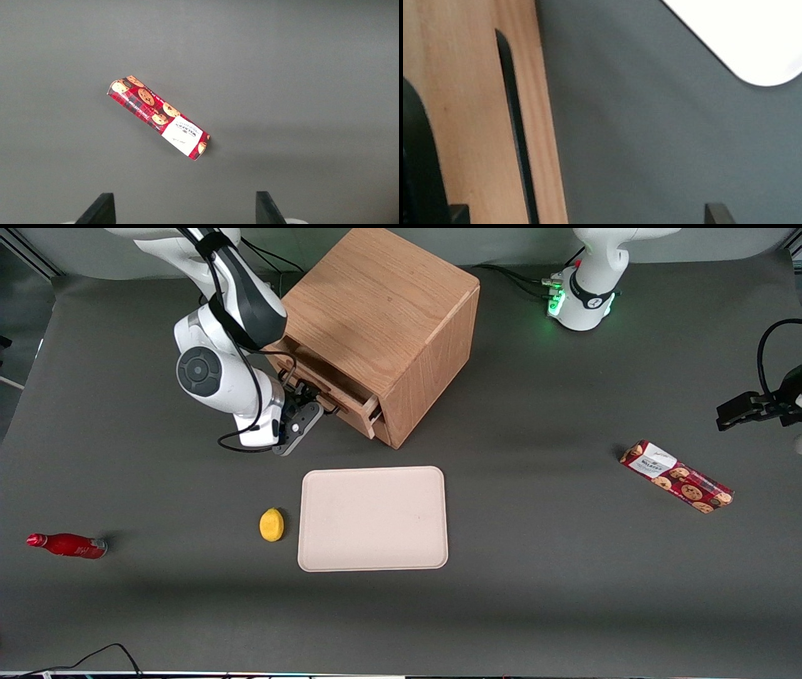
### Where is the black handle at pixel (406,147) relative to my fingertips, in my own frame?
4.4 cm left / 4.1 cm up / 4.7 cm back.

